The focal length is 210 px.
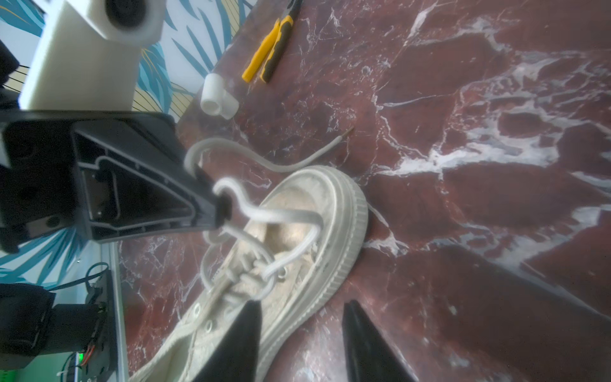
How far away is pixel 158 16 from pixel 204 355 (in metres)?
0.200

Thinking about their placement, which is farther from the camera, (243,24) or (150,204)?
(243,24)

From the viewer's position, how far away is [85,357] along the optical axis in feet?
1.120

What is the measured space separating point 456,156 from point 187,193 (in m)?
0.193

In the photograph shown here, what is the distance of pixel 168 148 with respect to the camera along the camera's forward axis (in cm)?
12.5

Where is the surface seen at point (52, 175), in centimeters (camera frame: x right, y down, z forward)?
(-12.5, -0.6, 10.8)

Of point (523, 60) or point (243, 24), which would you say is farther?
point (243, 24)

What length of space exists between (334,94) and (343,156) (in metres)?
0.087

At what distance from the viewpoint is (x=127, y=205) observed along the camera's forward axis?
12.7cm

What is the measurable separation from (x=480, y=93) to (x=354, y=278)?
176 millimetres

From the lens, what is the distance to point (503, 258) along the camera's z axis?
0.134 m

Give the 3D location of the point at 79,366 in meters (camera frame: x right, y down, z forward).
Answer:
(-0.356, 0.268, 0.344)

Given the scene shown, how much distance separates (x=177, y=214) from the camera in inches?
4.81

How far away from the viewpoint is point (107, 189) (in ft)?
0.390

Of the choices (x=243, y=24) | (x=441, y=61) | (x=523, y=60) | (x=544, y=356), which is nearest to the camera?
(x=544, y=356)

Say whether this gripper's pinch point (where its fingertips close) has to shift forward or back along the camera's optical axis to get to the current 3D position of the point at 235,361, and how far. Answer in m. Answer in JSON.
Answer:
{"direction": "back", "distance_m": 0.032}

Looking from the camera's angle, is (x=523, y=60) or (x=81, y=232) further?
(x=523, y=60)

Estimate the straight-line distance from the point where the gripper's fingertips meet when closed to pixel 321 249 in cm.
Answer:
6.2

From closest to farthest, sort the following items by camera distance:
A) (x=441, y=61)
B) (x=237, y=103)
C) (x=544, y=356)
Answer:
1. (x=544, y=356)
2. (x=441, y=61)
3. (x=237, y=103)

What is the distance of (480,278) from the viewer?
0.136m

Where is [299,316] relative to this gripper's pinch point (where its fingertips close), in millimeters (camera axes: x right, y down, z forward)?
(-1, 42, 70)

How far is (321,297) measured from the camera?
16.7cm

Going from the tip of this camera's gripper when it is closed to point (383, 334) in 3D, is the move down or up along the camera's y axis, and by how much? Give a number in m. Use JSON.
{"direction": "down", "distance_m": 0.047}

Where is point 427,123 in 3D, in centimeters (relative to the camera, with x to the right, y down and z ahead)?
(11.3, -5.4, 19.1)

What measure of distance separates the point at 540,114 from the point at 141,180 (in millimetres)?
269

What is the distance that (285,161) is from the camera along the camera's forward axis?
274 mm

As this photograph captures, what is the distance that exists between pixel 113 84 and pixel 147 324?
32.1 cm
